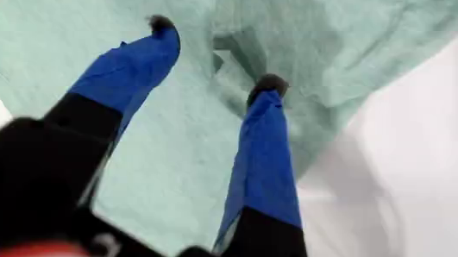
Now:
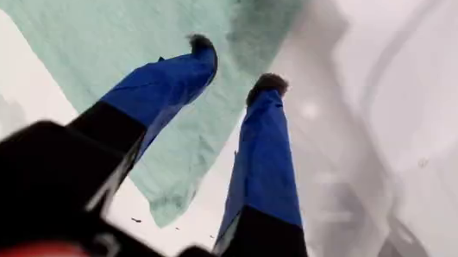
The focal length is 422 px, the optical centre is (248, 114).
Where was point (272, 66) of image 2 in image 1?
hidden
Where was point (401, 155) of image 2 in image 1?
out of view
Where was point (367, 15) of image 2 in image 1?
[379, 147]
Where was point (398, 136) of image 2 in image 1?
out of view
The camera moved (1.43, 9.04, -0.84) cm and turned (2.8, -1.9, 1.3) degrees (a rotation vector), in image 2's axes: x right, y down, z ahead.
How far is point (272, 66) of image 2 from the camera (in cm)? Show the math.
Match in image 1: hidden, so can't triangulate
Depth ~ 29.6 cm
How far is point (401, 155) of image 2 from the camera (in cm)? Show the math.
Match in image 1: out of view, so can't triangulate
Depth ~ 27.9 cm
